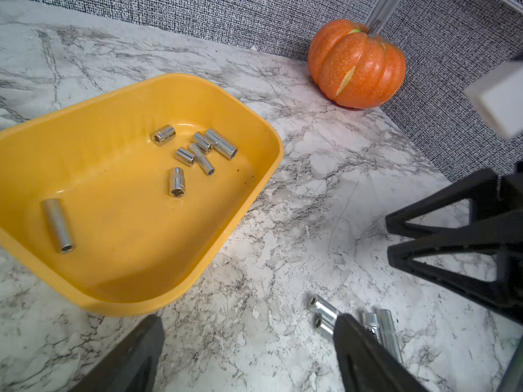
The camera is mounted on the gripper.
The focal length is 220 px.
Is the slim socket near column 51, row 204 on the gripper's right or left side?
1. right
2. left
2. left
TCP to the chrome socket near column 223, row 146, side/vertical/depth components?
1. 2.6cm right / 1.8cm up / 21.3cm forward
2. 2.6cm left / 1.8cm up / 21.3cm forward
2. 2.6cm left / 1.8cm up / 21.3cm forward
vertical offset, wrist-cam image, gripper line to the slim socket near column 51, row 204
0.5cm up.
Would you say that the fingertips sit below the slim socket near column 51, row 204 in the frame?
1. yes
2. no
1. yes
